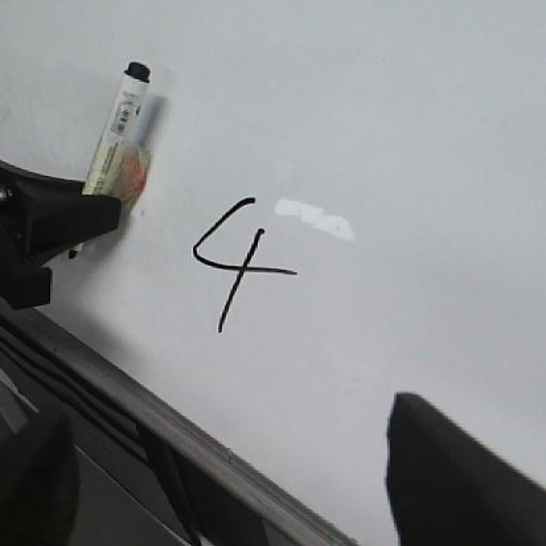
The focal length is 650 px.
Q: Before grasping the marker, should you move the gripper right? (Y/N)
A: N.
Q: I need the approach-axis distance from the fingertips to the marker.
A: Approximately 29.1 centimeters.
